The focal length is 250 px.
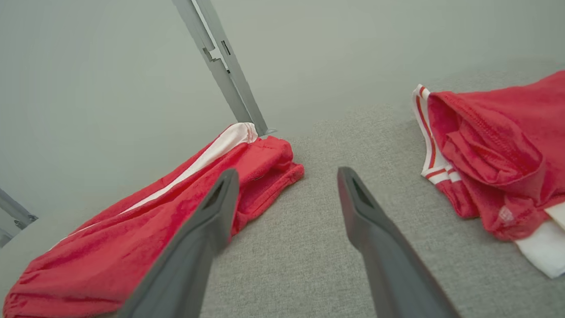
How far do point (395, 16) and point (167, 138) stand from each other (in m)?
0.702

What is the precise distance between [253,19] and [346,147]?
44.4cm

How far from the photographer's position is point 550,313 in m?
0.130

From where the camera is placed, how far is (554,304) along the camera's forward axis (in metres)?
0.132

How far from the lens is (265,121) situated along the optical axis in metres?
0.730

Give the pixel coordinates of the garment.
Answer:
[157,217]

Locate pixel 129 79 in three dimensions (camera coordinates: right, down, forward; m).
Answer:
(-0.418, -0.217, 0.670)

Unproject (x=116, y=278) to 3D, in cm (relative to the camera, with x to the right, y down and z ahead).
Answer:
(-14.2, 10.2, 21.0)

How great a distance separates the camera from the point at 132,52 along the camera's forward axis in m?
0.630

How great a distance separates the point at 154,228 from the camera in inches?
9.53

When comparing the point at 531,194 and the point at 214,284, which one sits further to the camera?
the point at 214,284

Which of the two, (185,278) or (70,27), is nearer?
(185,278)

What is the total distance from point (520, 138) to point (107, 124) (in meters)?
0.915

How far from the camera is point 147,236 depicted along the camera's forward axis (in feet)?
0.769

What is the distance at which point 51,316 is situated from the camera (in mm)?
204

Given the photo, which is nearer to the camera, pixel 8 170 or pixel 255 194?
pixel 255 194

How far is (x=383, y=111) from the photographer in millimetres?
348

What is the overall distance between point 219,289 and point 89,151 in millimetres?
848
